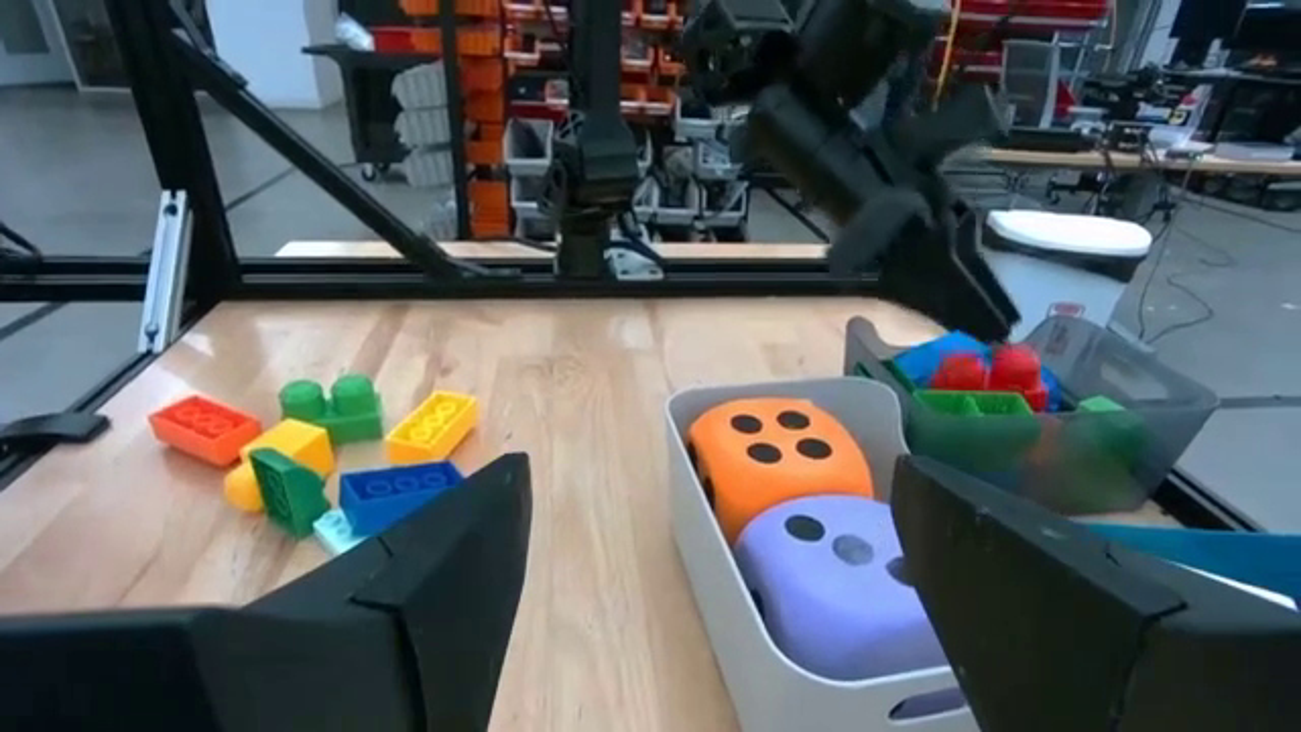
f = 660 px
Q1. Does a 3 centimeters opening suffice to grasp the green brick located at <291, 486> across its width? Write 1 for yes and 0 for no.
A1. 0

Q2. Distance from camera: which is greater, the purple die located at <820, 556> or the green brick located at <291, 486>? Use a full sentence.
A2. Of the purple die located at <820, 556> and the green brick located at <291, 486>, the more distant from the viewpoint is the green brick.

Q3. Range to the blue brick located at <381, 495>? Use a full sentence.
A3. From where the picture was taken, the blue brick located at <381, 495> is about 36.7 centimeters away.

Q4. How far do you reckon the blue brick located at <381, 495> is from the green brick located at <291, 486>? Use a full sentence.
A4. The 3D distance between the blue brick located at <381, 495> and the green brick located at <291, 486> comes to 4.6 centimeters.

